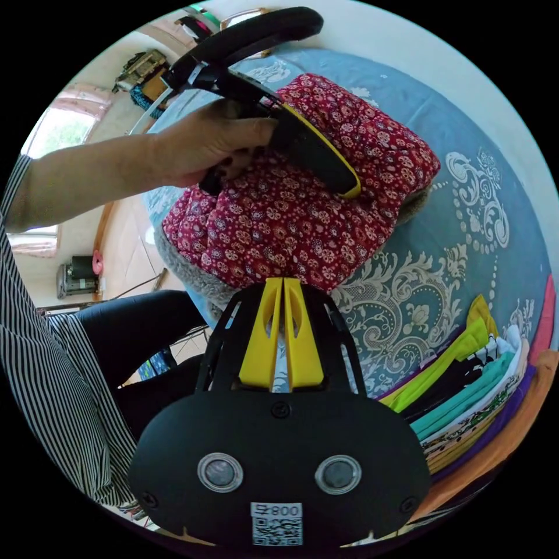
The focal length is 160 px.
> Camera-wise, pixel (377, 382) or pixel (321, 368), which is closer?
pixel (321, 368)
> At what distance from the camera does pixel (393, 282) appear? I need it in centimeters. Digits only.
22.4
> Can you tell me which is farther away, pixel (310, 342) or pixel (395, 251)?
pixel (395, 251)
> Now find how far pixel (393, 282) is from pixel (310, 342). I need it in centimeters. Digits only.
22.5
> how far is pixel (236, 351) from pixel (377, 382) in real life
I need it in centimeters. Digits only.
29.5
